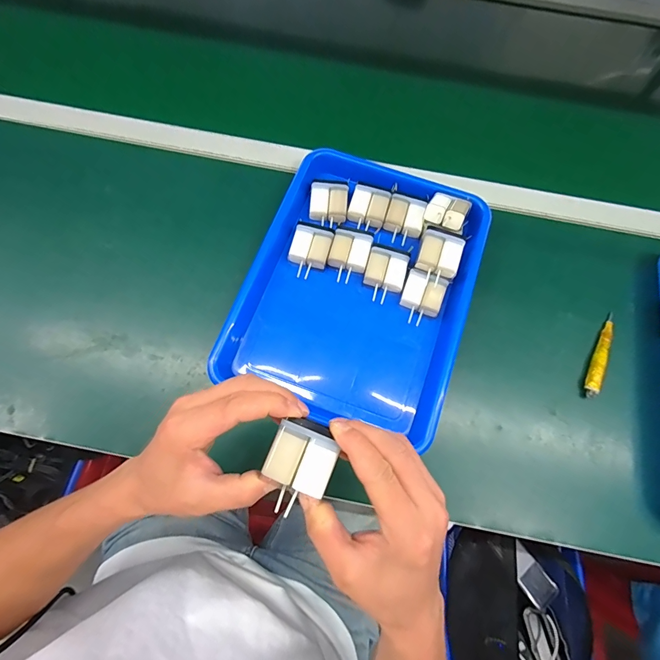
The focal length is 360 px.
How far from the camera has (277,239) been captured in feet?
1.417

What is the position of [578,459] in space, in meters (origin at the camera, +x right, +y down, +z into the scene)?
(0.277, 0.144, 0.401)

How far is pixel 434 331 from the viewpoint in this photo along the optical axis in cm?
41.8

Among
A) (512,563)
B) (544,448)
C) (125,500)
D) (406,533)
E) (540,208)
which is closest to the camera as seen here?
(406,533)

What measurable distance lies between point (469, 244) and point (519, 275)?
0.277 ft

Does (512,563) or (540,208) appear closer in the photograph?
(540,208)

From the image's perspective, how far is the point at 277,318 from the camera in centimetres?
42.3

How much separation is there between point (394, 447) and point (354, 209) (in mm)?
306

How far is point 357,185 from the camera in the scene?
1.504 feet

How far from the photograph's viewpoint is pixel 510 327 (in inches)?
17.57

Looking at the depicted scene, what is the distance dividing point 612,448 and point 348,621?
1.279ft

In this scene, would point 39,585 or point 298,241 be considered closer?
point 39,585

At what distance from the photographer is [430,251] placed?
1.341 ft

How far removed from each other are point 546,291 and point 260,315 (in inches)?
14.18

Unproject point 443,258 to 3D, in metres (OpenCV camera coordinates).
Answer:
(0.129, -0.081, 0.408)

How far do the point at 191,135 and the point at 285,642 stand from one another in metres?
0.624

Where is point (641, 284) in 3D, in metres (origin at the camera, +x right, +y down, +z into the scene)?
(0.403, -0.059, 0.465)

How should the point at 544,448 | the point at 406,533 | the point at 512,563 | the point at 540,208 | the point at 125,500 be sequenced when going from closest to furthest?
the point at 406,533, the point at 125,500, the point at 544,448, the point at 540,208, the point at 512,563

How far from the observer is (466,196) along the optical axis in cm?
45.3

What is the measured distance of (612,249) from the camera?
1.565ft

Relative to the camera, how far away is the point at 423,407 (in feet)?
1.270

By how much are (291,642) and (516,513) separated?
267 millimetres

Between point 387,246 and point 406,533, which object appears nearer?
point 406,533
